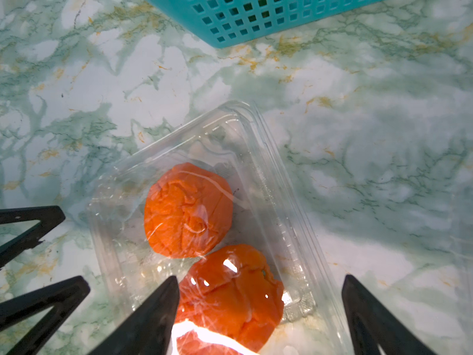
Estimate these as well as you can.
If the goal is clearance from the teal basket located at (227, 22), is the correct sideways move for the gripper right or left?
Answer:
right
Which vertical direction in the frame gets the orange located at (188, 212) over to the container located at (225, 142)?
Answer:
up
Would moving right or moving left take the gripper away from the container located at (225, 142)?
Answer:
right
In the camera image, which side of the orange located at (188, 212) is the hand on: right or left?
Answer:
right
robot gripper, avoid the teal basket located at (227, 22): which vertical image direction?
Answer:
down
